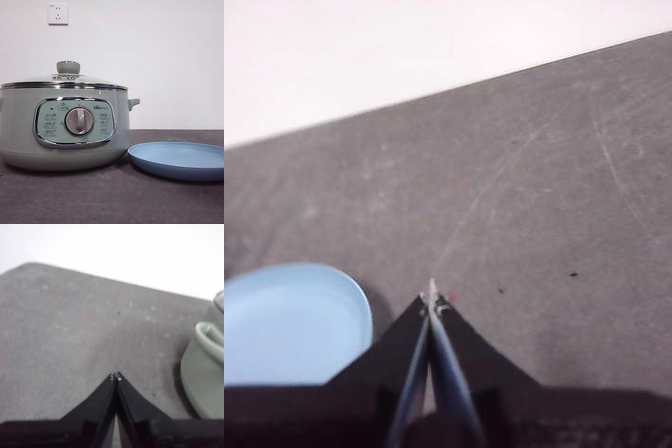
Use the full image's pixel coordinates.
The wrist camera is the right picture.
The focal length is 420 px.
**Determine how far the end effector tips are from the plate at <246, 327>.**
The plate at <246, 327> is located 0.257 m from the end effector's fingertips.

